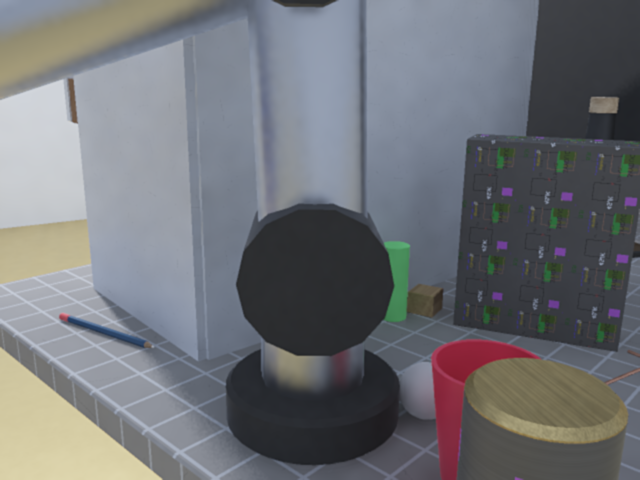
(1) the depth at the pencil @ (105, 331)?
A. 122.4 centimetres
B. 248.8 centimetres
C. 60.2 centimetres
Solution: C
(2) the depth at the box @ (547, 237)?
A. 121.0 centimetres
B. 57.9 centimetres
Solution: B
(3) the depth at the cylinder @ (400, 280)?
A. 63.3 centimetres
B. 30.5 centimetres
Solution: A
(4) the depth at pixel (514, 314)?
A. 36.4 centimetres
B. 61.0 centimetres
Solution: B
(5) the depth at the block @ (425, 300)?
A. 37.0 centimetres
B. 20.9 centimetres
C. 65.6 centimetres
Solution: C
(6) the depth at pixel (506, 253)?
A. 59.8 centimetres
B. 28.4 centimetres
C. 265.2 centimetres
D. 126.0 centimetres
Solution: A
